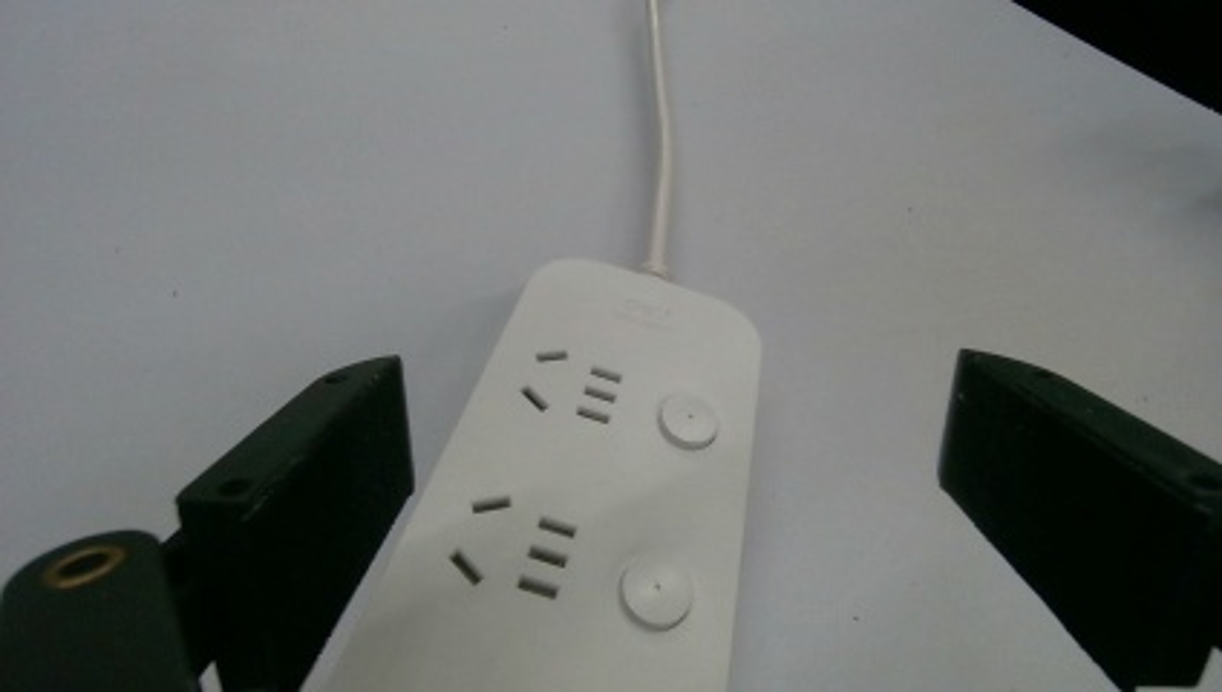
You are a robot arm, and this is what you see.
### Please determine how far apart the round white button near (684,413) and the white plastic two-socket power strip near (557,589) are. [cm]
Just about 5.2 cm.

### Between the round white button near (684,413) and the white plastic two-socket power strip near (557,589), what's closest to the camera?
The white plastic two-socket power strip is closest.

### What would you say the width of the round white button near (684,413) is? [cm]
Just about 1.4 cm.

